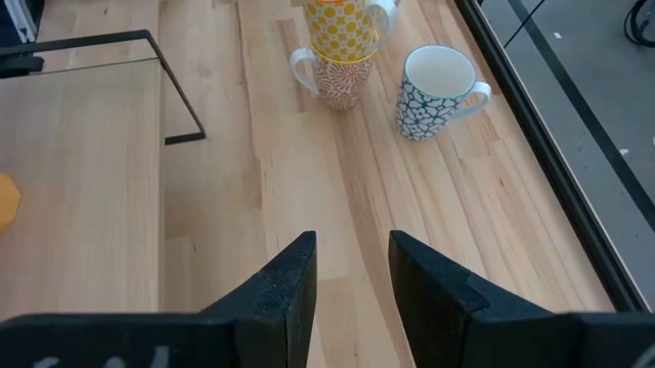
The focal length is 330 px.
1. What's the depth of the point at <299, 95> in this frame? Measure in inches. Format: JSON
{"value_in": 20.1}
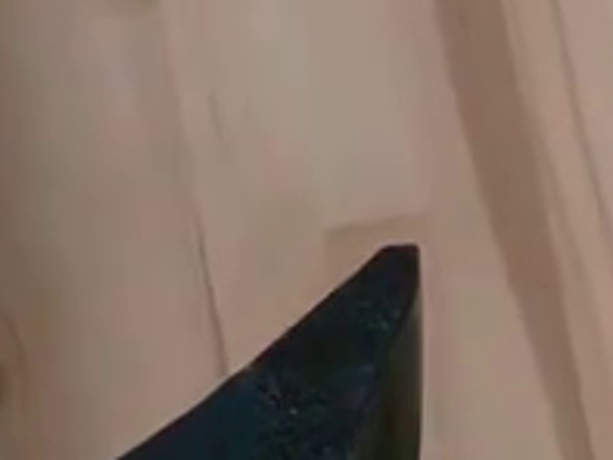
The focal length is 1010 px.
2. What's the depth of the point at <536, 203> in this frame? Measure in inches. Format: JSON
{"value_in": 16.6}
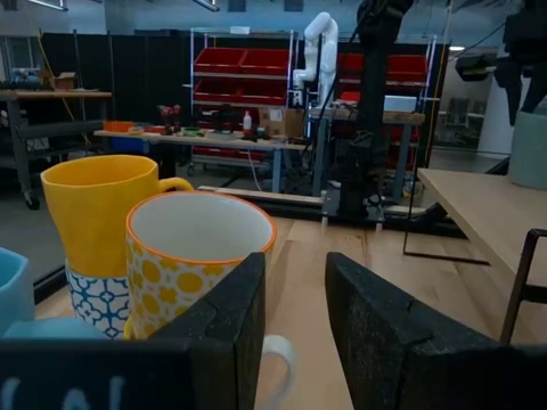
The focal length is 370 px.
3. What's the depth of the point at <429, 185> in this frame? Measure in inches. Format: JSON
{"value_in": 20.5}
